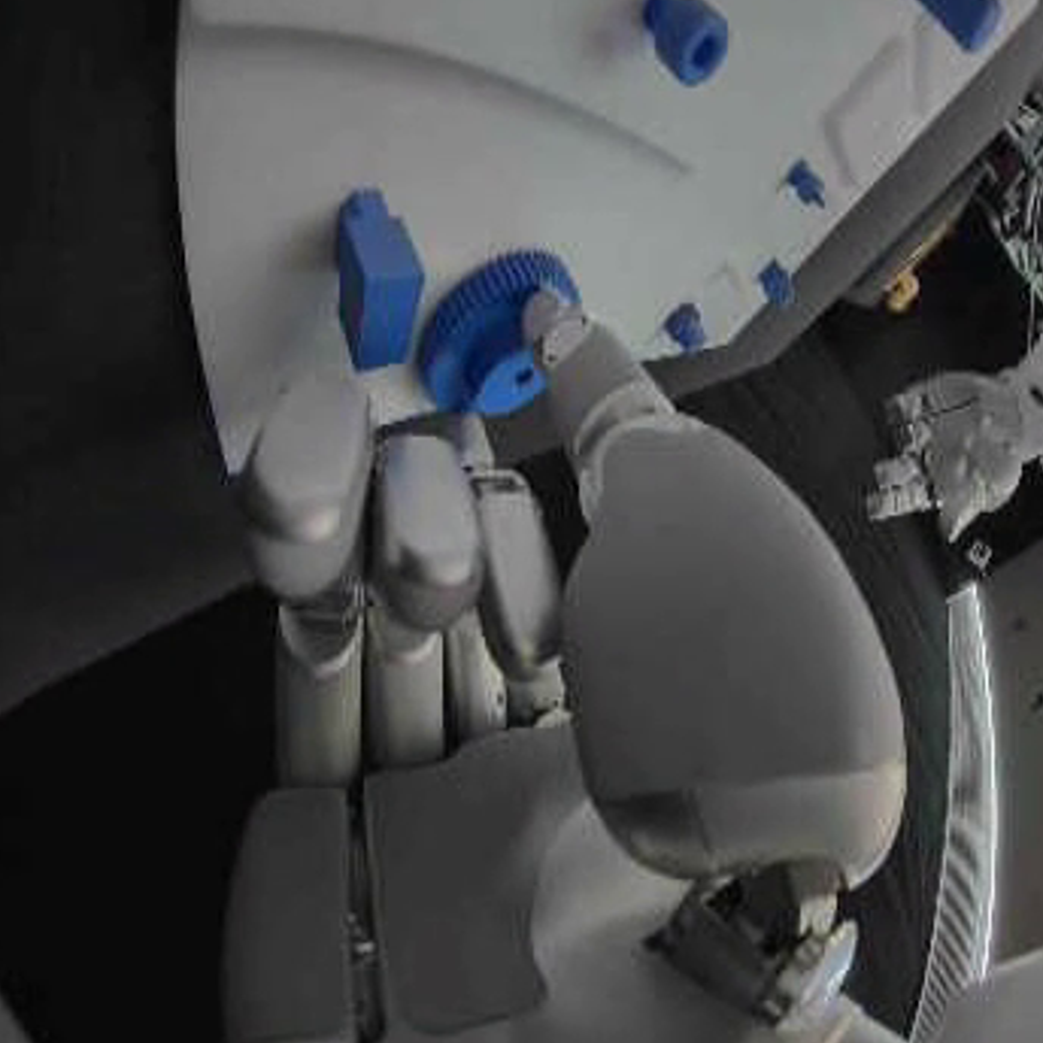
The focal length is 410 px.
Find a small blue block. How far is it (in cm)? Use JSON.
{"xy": [374, 271], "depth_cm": 6.6}
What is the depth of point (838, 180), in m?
0.200
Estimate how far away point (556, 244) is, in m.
0.127
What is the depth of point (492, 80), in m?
0.070
